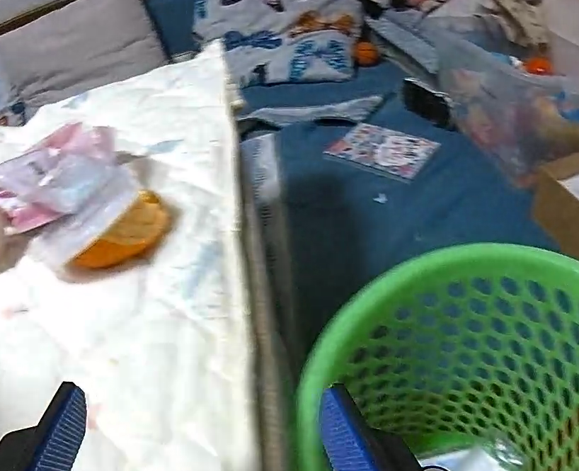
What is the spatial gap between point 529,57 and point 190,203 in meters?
0.981

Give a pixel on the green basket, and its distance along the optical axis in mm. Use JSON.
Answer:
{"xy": [503, 275], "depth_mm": 293}

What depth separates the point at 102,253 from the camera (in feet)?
0.835

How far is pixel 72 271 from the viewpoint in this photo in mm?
270

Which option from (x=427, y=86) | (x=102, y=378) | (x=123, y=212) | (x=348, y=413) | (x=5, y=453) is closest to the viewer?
(x=5, y=453)

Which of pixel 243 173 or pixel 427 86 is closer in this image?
pixel 243 173

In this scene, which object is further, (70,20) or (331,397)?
(70,20)

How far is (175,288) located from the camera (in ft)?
0.799

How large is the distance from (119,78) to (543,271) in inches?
57.78

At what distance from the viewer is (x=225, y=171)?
1.116 feet

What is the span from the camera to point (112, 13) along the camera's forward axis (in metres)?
1.300

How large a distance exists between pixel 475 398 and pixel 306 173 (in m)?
0.613

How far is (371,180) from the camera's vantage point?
84.4 cm

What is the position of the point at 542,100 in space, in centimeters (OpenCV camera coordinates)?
(46.0, -24.3, 65.8)

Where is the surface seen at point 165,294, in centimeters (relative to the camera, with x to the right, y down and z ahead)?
(-7.1, 3.4, 24.1)

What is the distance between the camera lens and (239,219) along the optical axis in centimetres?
29.9

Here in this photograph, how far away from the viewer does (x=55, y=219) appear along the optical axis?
0.280 meters

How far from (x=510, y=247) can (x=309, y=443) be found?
200 millimetres
